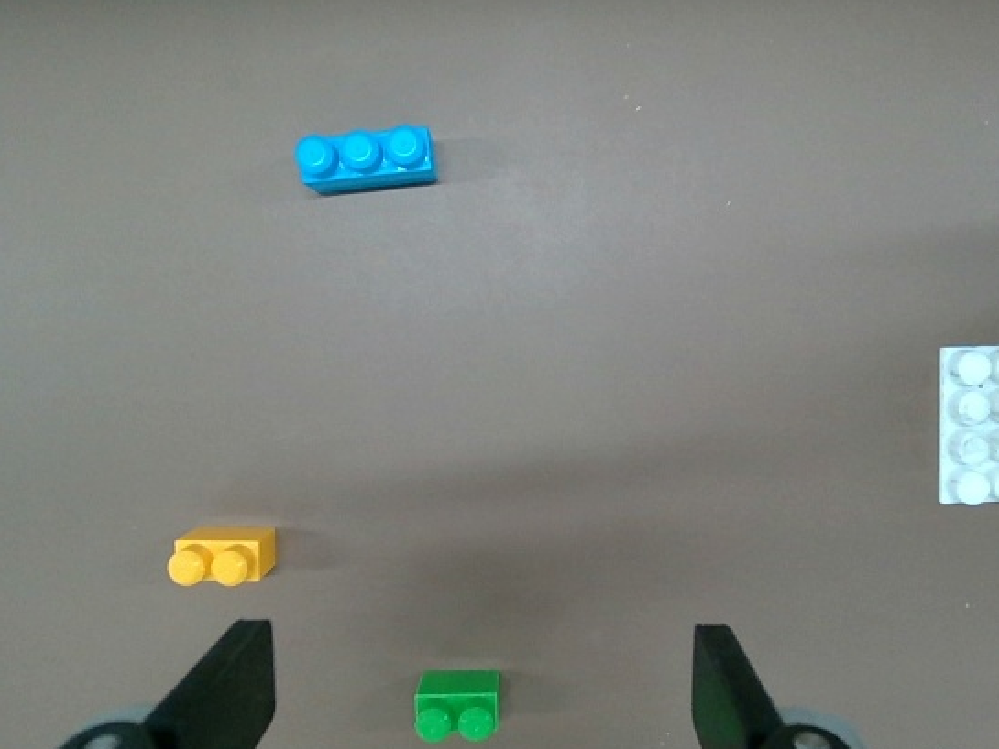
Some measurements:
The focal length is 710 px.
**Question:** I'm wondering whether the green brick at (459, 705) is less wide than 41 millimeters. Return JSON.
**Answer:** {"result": false}

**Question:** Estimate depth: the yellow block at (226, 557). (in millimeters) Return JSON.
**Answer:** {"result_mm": 511}

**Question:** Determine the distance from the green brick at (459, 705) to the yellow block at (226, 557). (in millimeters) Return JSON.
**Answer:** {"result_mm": 205}

